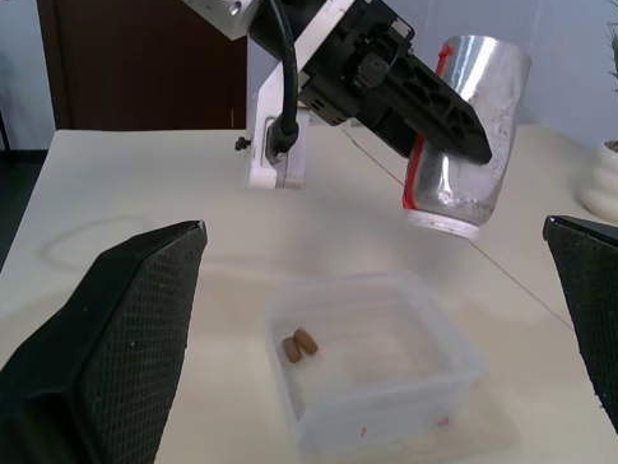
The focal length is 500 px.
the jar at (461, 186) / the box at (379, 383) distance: 13 centimeters
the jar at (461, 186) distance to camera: 26 centimeters
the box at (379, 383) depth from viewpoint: 31 centimeters
